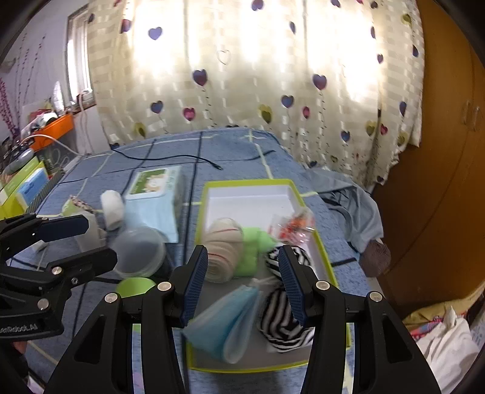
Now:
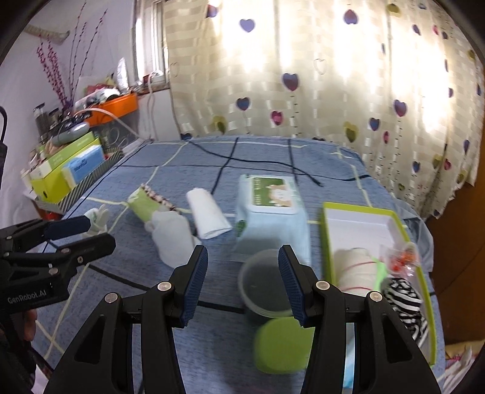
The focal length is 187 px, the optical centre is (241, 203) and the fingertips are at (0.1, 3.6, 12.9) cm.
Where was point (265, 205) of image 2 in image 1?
[138, 193]
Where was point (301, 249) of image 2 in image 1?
[168, 226]
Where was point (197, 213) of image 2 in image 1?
[106, 211]
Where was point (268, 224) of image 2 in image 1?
[140, 208]
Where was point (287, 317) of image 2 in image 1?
[139, 277]
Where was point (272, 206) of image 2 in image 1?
[143, 192]
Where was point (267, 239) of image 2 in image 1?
[139, 221]
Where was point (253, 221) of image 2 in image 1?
[128, 207]
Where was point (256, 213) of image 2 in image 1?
[130, 200]
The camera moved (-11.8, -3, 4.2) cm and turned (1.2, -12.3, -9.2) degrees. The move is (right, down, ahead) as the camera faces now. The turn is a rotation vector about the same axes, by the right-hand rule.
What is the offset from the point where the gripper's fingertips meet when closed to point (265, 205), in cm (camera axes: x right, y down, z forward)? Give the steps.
Same point in image 1: (138, 193)
Lens distortion: too large to triangulate
Depth by eye ≈ 22.0 cm
Right of the camera = (x − centre x) × depth ÷ focal length = (265 − 241) × 22.0 ÷ 187 = 2.8 cm
Down from the camera = (y − centre y) × depth ÷ focal length = (205 − 203) × 22.0 ÷ 187 = 0.2 cm
Offset = (right, down, depth) − fingertips = (2.8, 0.2, 22.0) − (0.1, 3.6, 12.9) = (2.7, -3.4, 9.1) cm
Between the fingers? no
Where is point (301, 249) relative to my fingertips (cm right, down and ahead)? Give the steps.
Same point in image 1: (168, 226)
Lens distortion: too large to triangulate
Depth by eye ≈ 20.3 cm
Right of the camera ≈ 7.0 cm
Down from the camera ≈ 5.4 cm
Offset = (right, down, depth) − fingertips = (7.0, 5.4, 20.3) − (0.1, 3.6, 12.9) = (6.9, 1.8, 7.4) cm
Between the fingers? no
